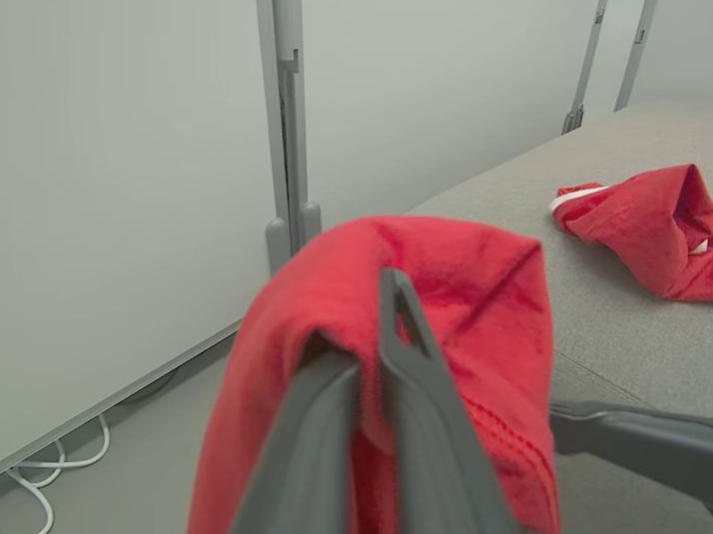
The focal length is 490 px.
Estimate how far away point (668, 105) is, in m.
1.070
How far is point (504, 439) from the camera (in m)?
0.102
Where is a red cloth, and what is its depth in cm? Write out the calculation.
Pixel: (651, 215)
Edges: (649, 288), (705, 186)
Size in the image = √((705 - 649)² + (288 - 186)²) = 116 px
Actual size ≈ 10.3 cm
Distance from the camera = focal length · actual size / size in the image = 490 · 10.3 / 116 = 43.5 cm
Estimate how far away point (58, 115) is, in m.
0.519
